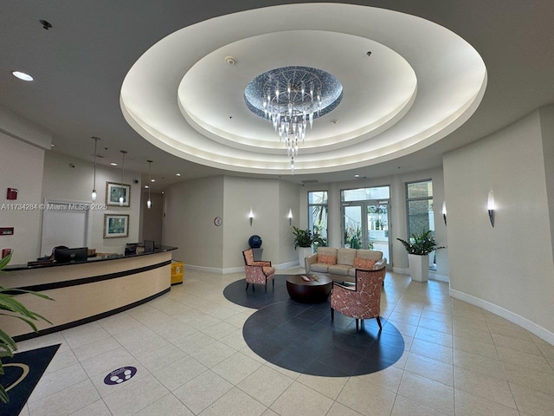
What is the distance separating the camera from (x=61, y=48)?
2.23 m

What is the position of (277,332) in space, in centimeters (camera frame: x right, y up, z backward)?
(1, -197, -356)

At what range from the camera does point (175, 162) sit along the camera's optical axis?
6172mm

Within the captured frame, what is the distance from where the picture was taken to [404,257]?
758 centimetres

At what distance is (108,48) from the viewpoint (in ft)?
7.43

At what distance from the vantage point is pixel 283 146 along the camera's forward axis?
6766mm

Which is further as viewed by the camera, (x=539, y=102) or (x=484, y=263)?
(x=484, y=263)

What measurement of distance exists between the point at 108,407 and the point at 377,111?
6.12 metres

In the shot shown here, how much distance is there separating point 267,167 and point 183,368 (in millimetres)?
6231

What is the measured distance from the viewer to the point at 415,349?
3.07m

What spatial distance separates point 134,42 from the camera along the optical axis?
7.23ft

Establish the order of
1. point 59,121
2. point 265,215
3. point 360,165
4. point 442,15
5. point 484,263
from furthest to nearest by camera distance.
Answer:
point 265,215 → point 360,165 → point 484,263 → point 59,121 → point 442,15

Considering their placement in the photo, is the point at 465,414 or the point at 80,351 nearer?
the point at 465,414

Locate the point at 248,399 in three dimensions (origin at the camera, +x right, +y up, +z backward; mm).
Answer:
(-277, -1882, -2215)

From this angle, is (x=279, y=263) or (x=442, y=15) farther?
(x=279, y=263)

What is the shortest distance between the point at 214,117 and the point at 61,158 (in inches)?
160

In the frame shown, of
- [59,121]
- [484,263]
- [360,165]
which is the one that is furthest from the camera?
[360,165]

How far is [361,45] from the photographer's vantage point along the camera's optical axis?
10.1 feet

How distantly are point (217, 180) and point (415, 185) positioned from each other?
671cm

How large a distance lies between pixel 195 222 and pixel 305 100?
584 cm

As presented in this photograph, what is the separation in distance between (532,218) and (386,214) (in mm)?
4661

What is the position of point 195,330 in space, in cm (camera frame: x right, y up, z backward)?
(-131, -196, -360)

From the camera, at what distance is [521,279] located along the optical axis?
145 inches
